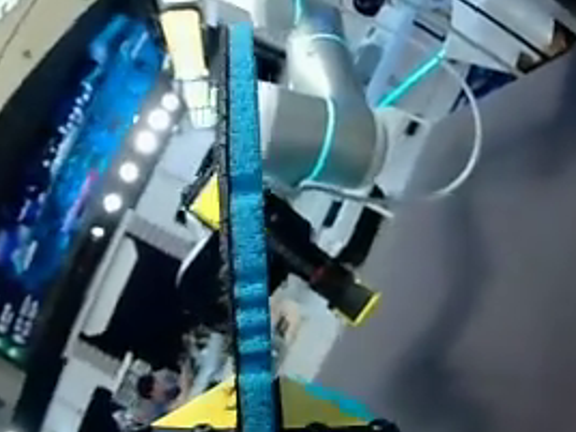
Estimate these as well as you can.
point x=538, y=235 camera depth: 0.51 metres.
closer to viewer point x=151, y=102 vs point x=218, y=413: Point x=218, y=413.
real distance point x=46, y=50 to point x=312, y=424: 6.33 metres.
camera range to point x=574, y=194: 0.46 metres.
